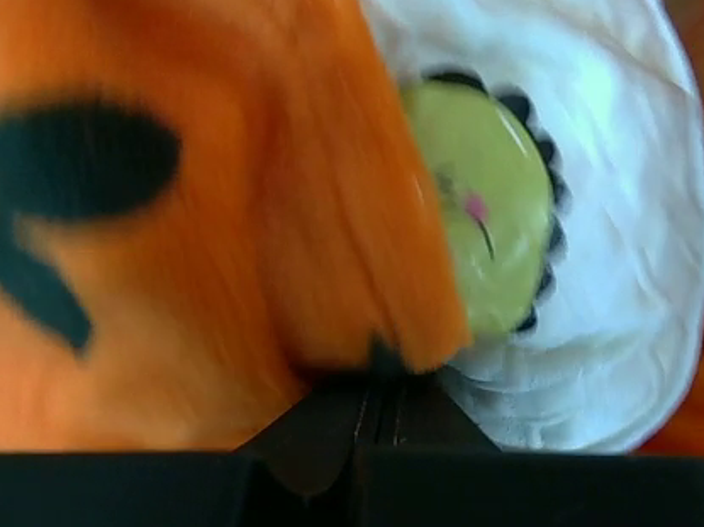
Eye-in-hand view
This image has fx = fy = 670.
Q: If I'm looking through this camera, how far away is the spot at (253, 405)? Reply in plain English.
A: Looks like 117 mm.
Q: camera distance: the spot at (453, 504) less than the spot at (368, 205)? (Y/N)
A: Y
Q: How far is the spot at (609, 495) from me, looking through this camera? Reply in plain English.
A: Somewhere near 32 mm.
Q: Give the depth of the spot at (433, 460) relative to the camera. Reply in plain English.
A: Roughly 35 mm.
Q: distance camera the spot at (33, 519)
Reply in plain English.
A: I'd estimate 34 mm.
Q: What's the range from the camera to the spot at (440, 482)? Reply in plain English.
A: The spot at (440, 482) sits about 33 mm away.
